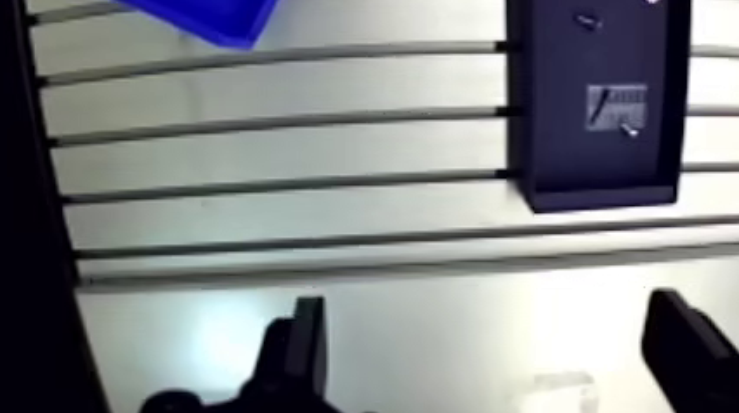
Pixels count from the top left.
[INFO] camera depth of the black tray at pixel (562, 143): 50 cm.
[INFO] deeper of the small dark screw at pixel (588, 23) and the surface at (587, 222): The surface at (587, 222).
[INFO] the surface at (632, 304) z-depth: 56 cm.
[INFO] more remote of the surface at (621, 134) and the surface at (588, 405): The surface at (588, 405).
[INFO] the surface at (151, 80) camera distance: 47 cm.
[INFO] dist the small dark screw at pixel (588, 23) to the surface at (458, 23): 10 cm.
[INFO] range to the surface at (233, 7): 45 cm.
